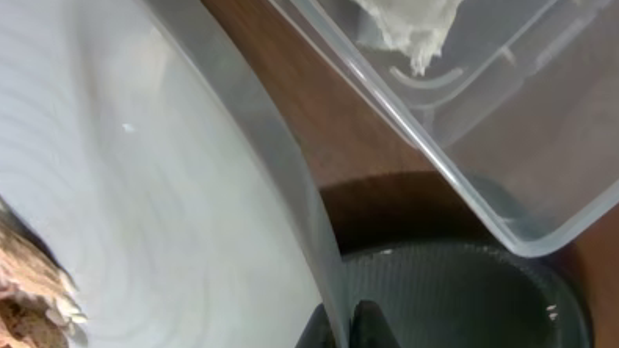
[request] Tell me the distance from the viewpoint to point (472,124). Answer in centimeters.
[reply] Its depth is about 26.9 cm.
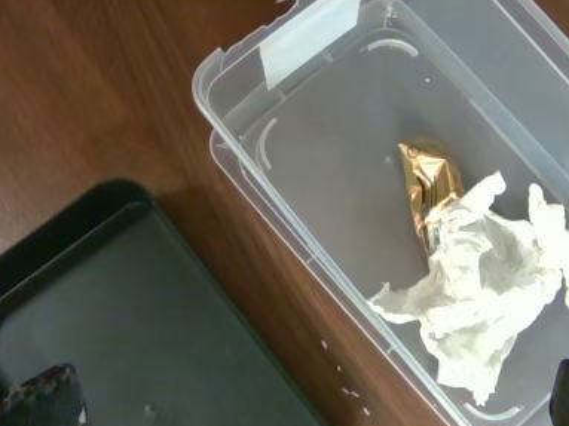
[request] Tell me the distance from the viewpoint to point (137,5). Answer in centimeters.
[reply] Its depth is about 37.8 cm.
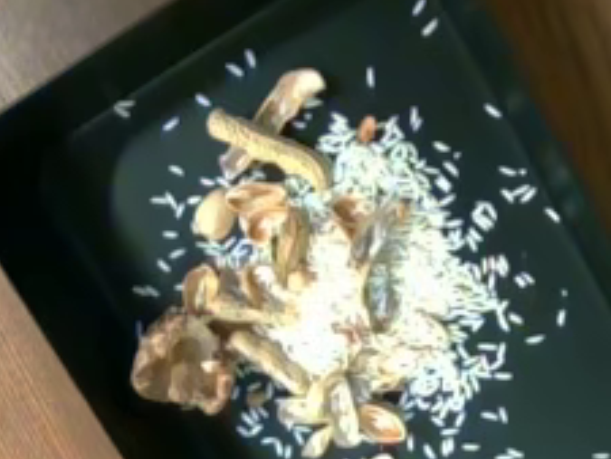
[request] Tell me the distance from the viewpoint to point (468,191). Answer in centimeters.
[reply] Its depth is about 32.3 cm.
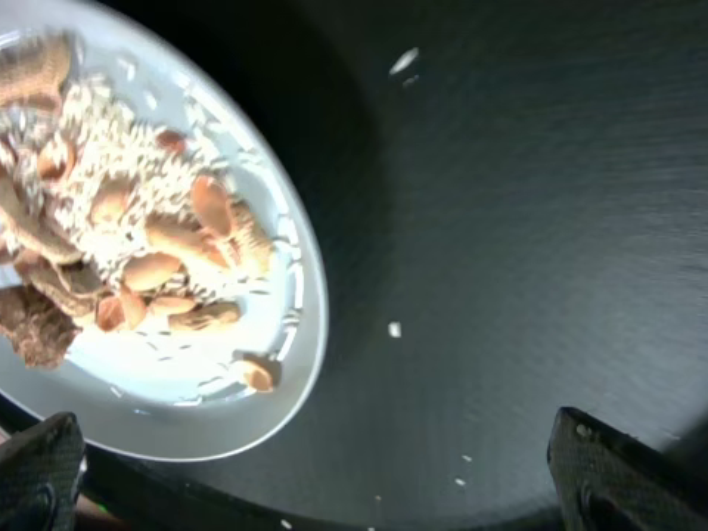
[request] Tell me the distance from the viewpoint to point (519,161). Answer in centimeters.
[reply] Its depth is about 13.8 cm.
